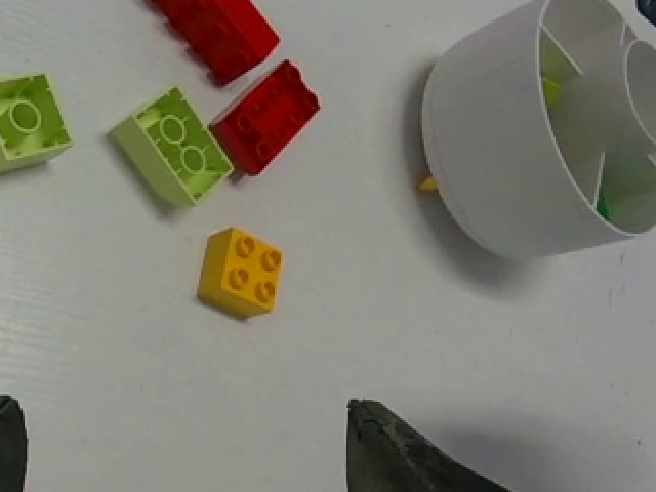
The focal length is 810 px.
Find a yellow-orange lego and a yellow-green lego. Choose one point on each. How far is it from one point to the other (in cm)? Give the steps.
Yellow-orange lego: pixel (242, 267), depth ≈ 36.9 cm
Yellow-green lego: pixel (11, 115), depth ≈ 31.1 cm
Difference in the image plane ≈ 10.7 cm
Depth difference = 36.9 − 31.1 = 5.8 cm
Straight-line distance = √(difference in the image plane² + depth difference²) = √(10.7² + 5.8²) = 12.2 cm
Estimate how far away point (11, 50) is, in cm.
33.9
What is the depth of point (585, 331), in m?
0.583
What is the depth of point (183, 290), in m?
0.375
